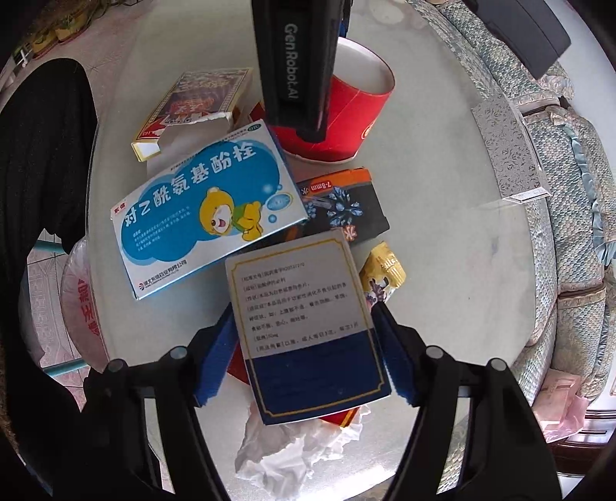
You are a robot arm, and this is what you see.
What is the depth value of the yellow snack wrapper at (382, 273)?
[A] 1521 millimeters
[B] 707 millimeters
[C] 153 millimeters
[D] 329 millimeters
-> C
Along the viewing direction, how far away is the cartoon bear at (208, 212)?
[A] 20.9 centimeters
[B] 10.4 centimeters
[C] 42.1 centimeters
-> B
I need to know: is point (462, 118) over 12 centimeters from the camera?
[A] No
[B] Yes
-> B
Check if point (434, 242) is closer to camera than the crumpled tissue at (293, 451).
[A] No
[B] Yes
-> A
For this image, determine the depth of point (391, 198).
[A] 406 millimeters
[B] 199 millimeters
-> B
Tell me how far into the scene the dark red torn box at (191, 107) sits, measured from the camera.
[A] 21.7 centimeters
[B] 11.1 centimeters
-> B
